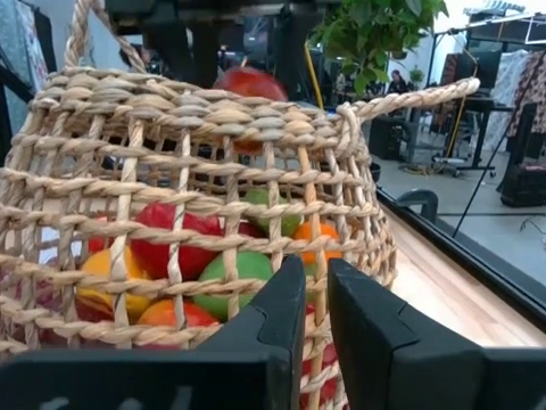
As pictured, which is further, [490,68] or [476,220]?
[490,68]

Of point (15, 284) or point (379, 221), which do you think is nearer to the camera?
point (15, 284)

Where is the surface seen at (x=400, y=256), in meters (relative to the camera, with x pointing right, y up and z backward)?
(0.189, -0.076, -0.536)

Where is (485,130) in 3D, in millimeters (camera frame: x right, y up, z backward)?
(2833, 992, -4796)

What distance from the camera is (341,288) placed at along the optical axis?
0.088 m

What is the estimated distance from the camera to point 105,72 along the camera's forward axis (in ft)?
0.676

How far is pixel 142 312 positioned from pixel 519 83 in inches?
245.73

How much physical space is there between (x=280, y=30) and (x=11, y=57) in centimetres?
59.1

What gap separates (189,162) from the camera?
7.41 inches

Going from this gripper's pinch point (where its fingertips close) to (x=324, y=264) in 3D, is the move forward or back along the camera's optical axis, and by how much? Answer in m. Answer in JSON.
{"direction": "forward", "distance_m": 0.087}

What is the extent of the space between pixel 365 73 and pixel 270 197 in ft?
1.547

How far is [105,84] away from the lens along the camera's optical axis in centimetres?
20.1

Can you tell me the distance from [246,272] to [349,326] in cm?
10.9

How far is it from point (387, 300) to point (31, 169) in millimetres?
205

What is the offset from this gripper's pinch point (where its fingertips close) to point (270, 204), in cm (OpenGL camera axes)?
(-1.6, 1.9, -8.7)

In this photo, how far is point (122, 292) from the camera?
16.9 cm

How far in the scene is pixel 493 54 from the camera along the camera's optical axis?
4.748m

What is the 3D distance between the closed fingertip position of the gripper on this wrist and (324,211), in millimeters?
101

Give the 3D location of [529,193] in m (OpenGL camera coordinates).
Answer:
(2.612, 0.121, -3.632)

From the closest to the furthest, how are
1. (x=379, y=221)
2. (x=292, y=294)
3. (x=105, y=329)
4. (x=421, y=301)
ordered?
1. (x=292, y=294)
2. (x=105, y=329)
3. (x=379, y=221)
4. (x=421, y=301)

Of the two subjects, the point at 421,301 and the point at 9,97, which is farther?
the point at 9,97

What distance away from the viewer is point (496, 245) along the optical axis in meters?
2.814

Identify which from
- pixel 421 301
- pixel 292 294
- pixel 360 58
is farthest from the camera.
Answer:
pixel 360 58

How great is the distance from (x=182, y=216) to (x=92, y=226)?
0.041 metres

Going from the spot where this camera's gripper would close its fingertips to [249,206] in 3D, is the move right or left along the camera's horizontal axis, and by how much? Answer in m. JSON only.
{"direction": "left", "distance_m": 0.026}

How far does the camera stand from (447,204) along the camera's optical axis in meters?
3.716

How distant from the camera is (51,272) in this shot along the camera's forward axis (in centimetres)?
17.5
